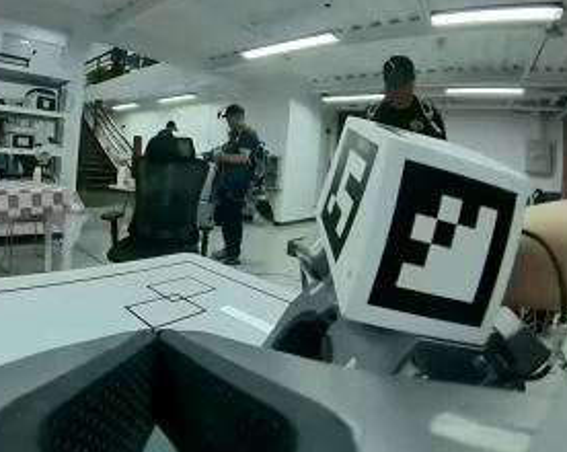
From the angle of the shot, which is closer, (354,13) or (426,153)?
(426,153)

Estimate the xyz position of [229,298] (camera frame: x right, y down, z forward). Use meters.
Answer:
(-0.080, 0.115, 0.484)

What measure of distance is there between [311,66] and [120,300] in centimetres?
560.2

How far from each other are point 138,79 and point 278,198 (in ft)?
10.631

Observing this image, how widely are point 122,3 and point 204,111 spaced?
8.152 ft

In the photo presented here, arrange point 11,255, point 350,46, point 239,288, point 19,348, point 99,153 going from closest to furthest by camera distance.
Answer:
1. point 19,348
2. point 239,288
3. point 11,255
4. point 350,46
5. point 99,153

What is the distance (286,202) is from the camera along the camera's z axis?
5.629 metres

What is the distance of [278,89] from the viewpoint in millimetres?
5133

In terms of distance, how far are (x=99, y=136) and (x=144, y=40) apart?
2.195m

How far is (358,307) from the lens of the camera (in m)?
0.117

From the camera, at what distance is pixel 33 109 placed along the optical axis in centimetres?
218.4

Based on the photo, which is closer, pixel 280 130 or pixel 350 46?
pixel 350 46

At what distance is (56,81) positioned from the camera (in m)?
2.474

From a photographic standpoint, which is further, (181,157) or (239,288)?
(181,157)

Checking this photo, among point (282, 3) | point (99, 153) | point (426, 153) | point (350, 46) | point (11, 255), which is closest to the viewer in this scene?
point (426, 153)

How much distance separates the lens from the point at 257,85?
5.133 m

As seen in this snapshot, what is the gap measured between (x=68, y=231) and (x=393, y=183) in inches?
81.08

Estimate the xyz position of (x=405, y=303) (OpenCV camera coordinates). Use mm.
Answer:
(44, 27, 117)

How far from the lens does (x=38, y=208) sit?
1433 millimetres

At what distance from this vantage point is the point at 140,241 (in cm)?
183.3

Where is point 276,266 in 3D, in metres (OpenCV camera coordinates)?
(-0.068, 0.430, 3.434)

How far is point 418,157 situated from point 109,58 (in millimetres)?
6058

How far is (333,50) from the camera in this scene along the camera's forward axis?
4440 mm
